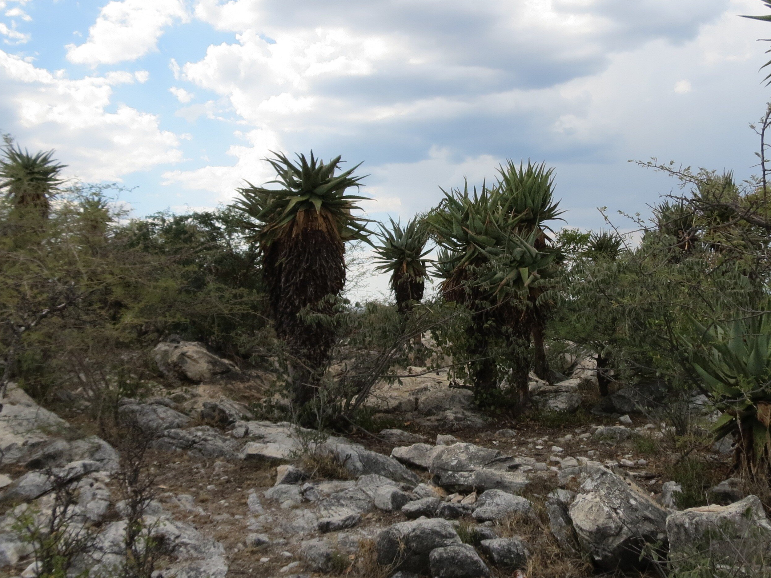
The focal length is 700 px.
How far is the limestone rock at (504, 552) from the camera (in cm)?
554.3
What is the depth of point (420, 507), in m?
6.80
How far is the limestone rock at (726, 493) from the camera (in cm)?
701.6
